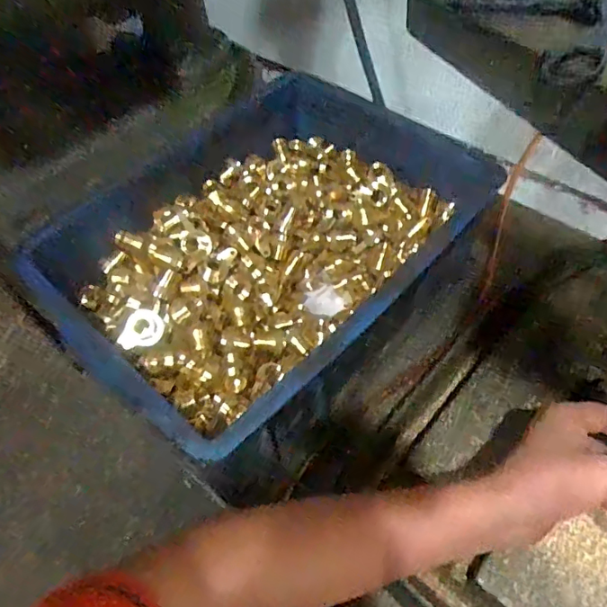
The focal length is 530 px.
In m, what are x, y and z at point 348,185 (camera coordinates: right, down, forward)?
(0.051, -0.133, 0.594)

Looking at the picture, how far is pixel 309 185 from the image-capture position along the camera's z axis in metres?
0.585

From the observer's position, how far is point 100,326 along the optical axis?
0.503m

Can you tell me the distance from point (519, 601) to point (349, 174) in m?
0.440

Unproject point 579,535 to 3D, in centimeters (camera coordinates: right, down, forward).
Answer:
(20.2, 17.0, 39.1)

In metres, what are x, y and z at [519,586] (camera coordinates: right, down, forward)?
(0.152, 0.199, 0.376)

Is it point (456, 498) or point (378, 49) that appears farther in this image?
point (378, 49)

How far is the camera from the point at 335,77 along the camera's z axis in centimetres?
158.8

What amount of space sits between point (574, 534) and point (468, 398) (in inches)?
4.91

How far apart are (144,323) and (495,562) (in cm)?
34.5

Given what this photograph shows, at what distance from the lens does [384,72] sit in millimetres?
1368

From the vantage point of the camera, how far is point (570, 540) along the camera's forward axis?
0.391m

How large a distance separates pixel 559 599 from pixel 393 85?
1284 mm

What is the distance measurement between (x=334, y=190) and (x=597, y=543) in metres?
0.403

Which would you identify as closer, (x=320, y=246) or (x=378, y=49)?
(x=320, y=246)

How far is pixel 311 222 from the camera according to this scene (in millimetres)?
597

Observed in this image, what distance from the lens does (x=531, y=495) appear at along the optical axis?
32.2 centimetres

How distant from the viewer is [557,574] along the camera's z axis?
0.380 meters

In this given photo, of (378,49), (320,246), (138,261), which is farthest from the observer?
(378,49)

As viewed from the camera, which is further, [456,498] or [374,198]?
[374,198]

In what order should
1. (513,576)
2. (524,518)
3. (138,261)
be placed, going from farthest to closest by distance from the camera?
(138,261)
(513,576)
(524,518)

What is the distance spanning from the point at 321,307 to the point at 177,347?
0.191 meters

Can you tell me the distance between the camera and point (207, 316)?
532 mm
